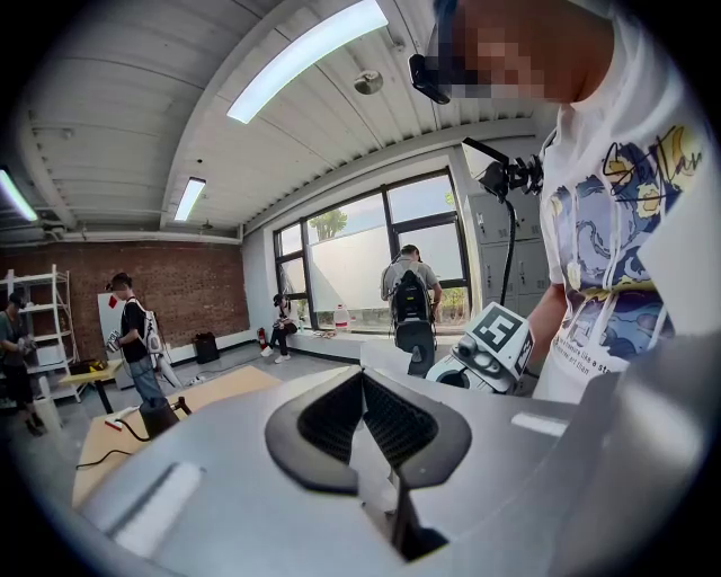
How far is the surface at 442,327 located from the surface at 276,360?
2.67 m
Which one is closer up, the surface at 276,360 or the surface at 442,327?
the surface at 442,327
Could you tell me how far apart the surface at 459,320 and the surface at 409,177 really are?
2.11 m
